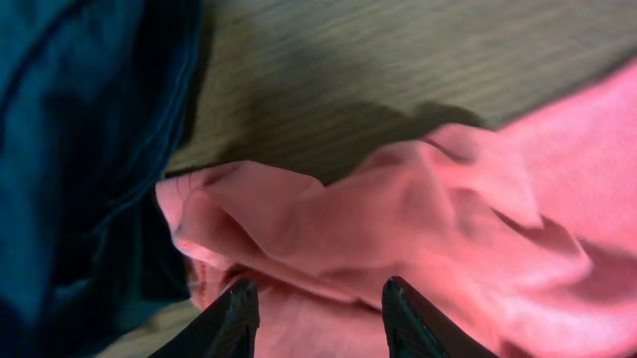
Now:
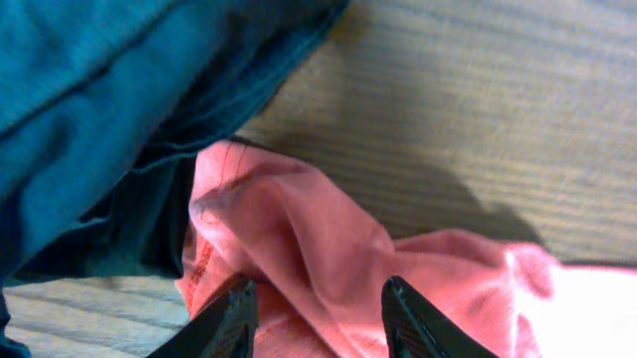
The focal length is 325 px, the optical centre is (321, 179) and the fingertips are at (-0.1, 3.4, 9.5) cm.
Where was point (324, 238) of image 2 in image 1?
[259, 212]
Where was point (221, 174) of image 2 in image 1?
[182, 204]
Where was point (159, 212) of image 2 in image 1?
[141, 254]
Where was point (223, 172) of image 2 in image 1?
[182, 201]
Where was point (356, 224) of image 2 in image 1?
[292, 187]
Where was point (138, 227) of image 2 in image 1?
[132, 274]
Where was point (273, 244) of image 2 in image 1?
[226, 237]
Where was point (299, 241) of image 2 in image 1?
[241, 224]
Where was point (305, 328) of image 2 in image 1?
[287, 288]
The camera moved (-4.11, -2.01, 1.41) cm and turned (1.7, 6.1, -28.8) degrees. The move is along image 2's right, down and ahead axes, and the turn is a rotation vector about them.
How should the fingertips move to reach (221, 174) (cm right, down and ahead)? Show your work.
In image 1: (182, 204)
Lens distortion: small
With the camera's turn undone = (182, 204) rotated by (-1.7, -6.1, 28.8) degrees = (144, 132)
Parallax in x = 144 - 221 = -77 px
Pixels from centre = 144 - 321 = -177 px
Depth = (focal length * move right - pixels from centre * move ahead) / parallax = (325 * (-4.11) - (-177) * 1.41) / (-77) = (-1335.75 - (-249.57)) / (-77) = -1086.18 / (-77) = 14.1 cm
Right of the camera = (x - centre x) * depth / focal length = (221 - 321) * 14.1 / 325 = -4.3 cm
Down from the camera = (y - centre y) * depth / focal length = (174 - 179) * 14.1 / 325 = -0.2 cm
From the fingertips = (right, down, depth) - fingertips = (-4.3, -0.2, 14.1) - (-0.1, 3.4, 9.5) = (-4.2, -3.6, 4.6) cm
Between the fingers? no
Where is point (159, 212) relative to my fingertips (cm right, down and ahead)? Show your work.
In image 1: (141, 254)
Lens distortion: small
With the camera's turn undone = (141, 254) rotated by (-1.7, -6.1, 28.8) degrees = (75, 157)
Parallax in x = 75 - 159 = -84 px
Pixels from centre = 75 - 321 = -246 px
Depth = (focal length * move right - pixels from centre * move ahead) / parallax = (325 * (-4.11) - (-246) * 1.41) / (-84) = (-1335.75 - (-346.86)) / (-84) = -988.89 / (-84) = 11.8 cm
Right of the camera = (x - centre x) * depth / focal length = (159 - 321) * 11.8 / 325 = -5.9 cm
Down from the camera = (y - centre y) * depth / focal length = (212 - 179) * 11.8 / 325 = 1.2 cm
From the fingertips = (right, down, depth) - fingertips = (-5.9, 1.2, 11.8) - (-0.1, 3.4, 9.5) = (-5.8, -2.2, 2.3) cm
Between the fingers? no
